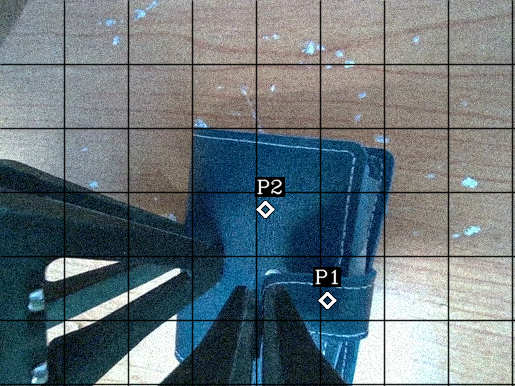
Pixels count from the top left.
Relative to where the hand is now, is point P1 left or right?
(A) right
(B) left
A

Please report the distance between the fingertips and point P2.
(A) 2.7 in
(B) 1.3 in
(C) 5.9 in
B

